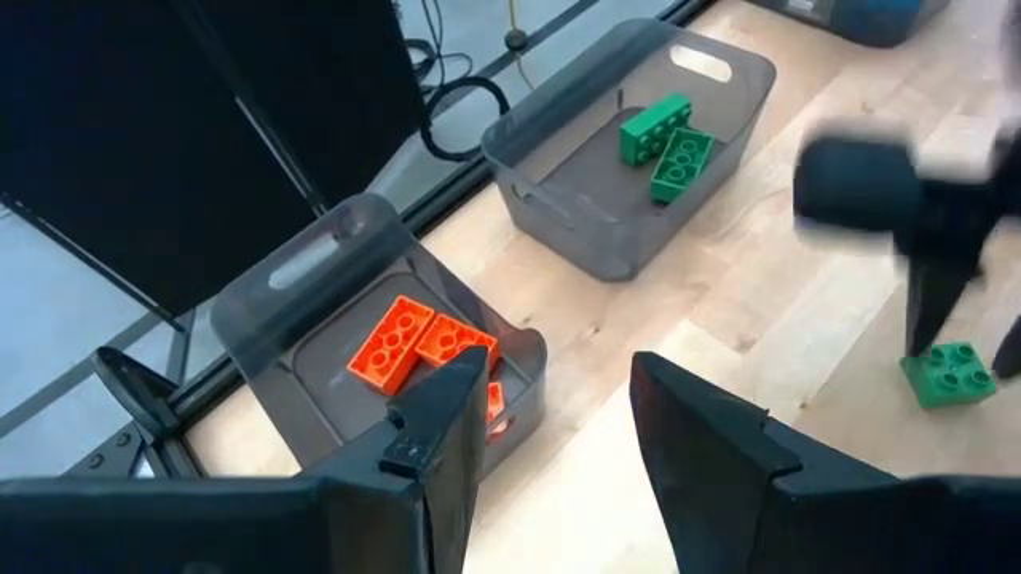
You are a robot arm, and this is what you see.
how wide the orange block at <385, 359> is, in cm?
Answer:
~3.7 centimetres
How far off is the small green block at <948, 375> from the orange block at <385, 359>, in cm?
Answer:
~34.2 centimetres
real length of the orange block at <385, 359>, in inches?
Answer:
~2.6 inches
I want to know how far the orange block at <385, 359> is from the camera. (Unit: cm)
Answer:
~34.9 centimetres
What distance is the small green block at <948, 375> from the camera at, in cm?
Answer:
~29.4 centimetres
